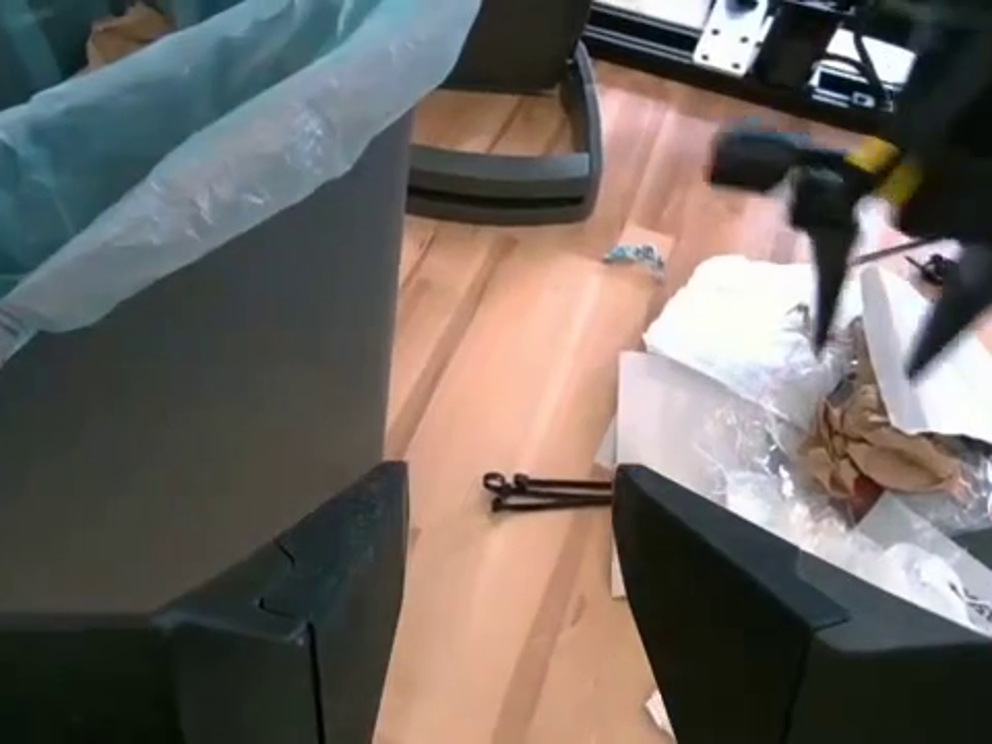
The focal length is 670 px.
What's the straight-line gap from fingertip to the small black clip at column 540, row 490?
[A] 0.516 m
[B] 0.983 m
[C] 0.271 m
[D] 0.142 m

[C] 0.271 m

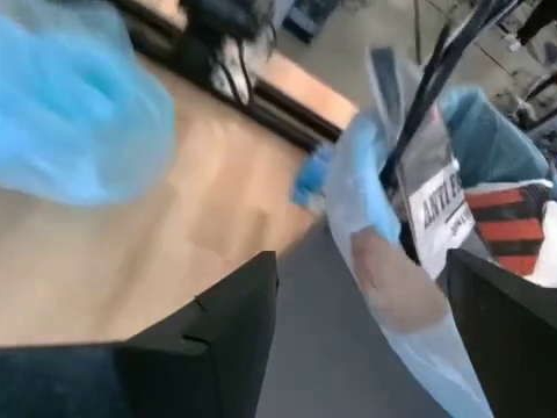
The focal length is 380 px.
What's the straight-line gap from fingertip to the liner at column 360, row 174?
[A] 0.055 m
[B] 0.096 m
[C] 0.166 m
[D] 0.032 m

[A] 0.055 m

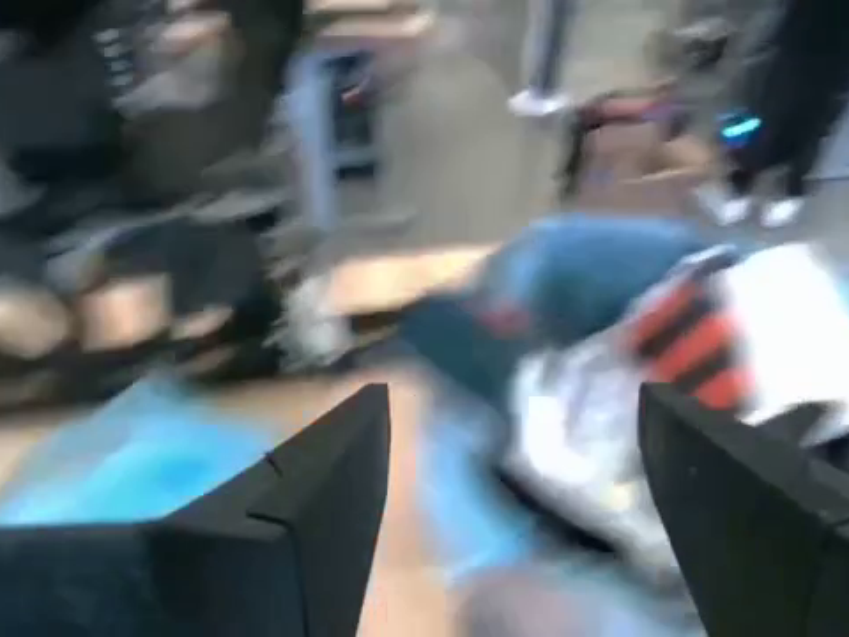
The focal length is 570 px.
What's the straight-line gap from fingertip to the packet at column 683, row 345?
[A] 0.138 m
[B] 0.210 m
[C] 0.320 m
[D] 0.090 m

[B] 0.210 m

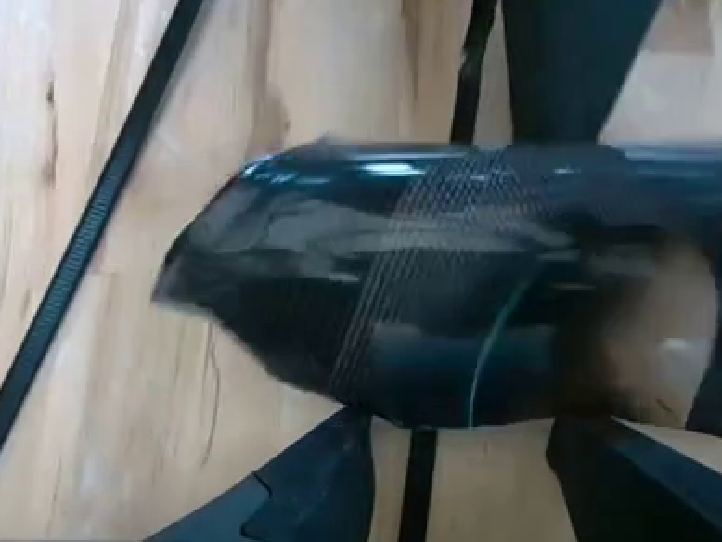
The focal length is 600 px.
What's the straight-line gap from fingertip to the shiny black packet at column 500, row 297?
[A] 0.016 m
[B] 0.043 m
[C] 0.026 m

[C] 0.026 m

